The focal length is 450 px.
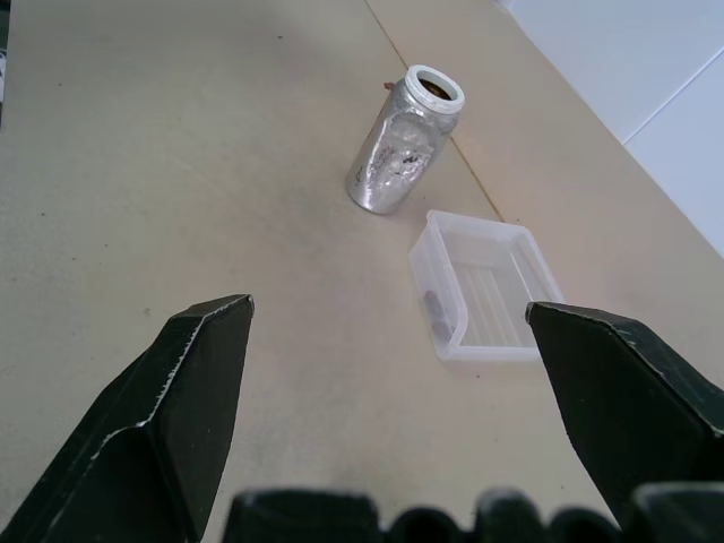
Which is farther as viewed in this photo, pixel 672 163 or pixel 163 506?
pixel 672 163

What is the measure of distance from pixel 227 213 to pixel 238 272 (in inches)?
1.90

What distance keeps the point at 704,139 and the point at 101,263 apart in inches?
29.31

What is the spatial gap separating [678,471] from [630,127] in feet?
2.570

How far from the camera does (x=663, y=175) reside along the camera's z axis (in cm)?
66.1

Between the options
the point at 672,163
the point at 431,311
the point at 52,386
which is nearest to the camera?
the point at 52,386

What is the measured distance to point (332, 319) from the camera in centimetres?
28.2

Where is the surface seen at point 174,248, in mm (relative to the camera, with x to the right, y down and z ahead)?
(-110, -13, 267)

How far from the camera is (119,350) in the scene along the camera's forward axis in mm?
218

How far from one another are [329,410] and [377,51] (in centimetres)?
45.1

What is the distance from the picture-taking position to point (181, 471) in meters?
0.064

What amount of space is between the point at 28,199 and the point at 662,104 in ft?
2.572

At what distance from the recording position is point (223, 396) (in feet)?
0.271

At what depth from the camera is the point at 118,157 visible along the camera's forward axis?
11.37 inches

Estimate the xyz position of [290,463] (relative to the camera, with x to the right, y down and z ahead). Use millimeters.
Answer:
(-34, 96, 220)

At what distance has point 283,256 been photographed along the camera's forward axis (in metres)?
0.297

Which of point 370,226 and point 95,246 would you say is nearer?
point 95,246

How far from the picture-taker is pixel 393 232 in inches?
14.02

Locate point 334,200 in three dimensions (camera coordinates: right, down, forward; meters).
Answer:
(-0.019, -0.054, 0.350)

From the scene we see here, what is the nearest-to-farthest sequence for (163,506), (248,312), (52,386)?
(163,506) → (248,312) → (52,386)

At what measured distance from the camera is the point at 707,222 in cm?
61.6
